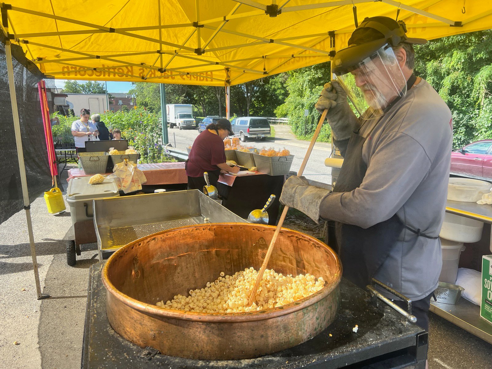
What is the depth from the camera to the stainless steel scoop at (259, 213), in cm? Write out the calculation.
Edge pixels: (271, 194), (263, 224)
Real size across the view ≈ 19.5 cm
Size in the image = sqrt((271 - 263)^2 + (224 - 194)^2) = 31 px
Focal length ≈ 340 px
Distance = focal length * real size / size in the image = 340 * 19.5 / 31 = 213.9 cm
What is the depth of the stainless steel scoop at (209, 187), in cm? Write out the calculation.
Edge pixels: (203, 173), (218, 198)
Real size across the view ≈ 25.2 cm
Size in the image = sqrt((218 - 203)^2 + (198 - 173)^2) = 29 px
Distance = focal length * real size / size in the image = 340 * 25.2 / 29 = 295.4 cm
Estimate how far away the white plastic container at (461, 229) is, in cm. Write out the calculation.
Edge pixels: (442, 224), (481, 234)
Real size across the view ≈ 34.6 cm
Size in the image = sqrt((481 - 442)^2 + (234 - 224)^2) = 40 px
Distance = focal length * real size / size in the image = 340 * 34.6 / 40 = 294.1 cm
